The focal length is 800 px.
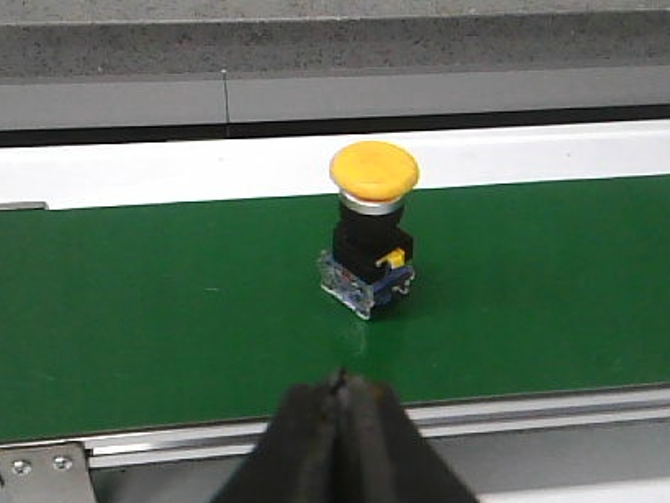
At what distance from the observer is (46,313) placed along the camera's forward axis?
370 millimetres

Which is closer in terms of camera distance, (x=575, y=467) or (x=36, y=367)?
(x=36, y=367)

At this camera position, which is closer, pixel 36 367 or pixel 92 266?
pixel 36 367

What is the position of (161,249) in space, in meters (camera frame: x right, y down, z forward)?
(-0.088, -0.001, 0.405)

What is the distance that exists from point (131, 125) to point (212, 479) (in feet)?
1.00

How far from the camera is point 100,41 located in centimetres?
54.0

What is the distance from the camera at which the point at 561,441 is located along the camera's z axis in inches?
16.00

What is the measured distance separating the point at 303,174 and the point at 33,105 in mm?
198

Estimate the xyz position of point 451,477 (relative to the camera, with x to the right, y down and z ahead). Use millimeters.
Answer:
(13, 25, 89)

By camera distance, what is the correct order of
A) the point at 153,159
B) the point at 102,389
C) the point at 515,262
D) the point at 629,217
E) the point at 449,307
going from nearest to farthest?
the point at 102,389, the point at 449,307, the point at 515,262, the point at 629,217, the point at 153,159

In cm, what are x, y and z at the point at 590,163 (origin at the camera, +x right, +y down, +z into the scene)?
(18.7, -6.5, 59.0)

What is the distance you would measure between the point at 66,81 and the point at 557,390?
0.40 meters

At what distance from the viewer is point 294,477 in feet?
0.29

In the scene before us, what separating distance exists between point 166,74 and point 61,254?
207mm

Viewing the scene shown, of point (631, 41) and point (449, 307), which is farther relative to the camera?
point (631, 41)

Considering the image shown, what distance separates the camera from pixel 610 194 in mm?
450

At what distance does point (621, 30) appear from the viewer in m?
0.58

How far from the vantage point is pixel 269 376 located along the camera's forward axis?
1.130ft

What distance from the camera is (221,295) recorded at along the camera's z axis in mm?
381

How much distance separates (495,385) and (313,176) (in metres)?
0.27

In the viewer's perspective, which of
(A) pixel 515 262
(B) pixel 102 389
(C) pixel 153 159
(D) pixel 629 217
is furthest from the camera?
(C) pixel 153 159

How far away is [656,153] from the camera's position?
0.60 meters

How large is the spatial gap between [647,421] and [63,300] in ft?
0.89
